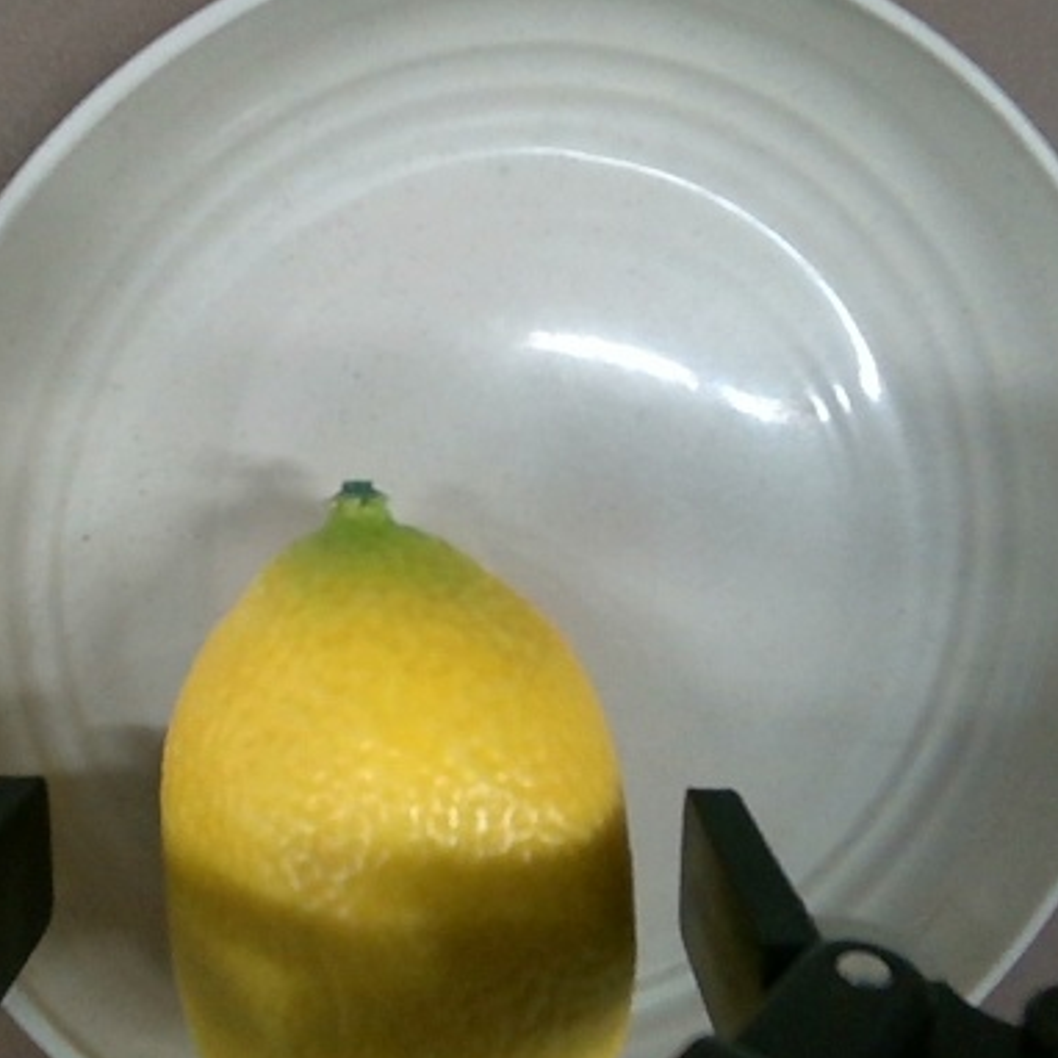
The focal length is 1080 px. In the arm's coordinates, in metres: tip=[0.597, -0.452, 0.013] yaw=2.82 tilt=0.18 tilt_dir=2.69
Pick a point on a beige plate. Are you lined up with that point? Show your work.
Beige plate: pixel (926, 311)
Spot straight below the gripper: (367, 838)
Error right in the picture ≈ 0.093 m
Error up in the picture ≈ 0.078 m
Picture right, in the arm's axes = (cos(yaw), sin(yaw)) = (cos(2.82), sin(2.82)) = (-0.949, 0.316)
Picture up, in the arm's axes = (-sin(yaw), cos(yaw)) = (-0.316, -0.949)
Move = error right · picture right + error up · picture up = 0.093 · (-0.949, 0.316) + 0.078 · (-0.316, -0.949) = (-0.113, -0.045) m
Target = tip + move = (0.597, -0.452) + (-0.113, -0.045) = (0.484, -0.497) m
Length of the move = √((-0.113)² + (-0.045)²) = 0.122 m
Lined up (within 0.02 m)? 0.122 ≥ 0.02, so no
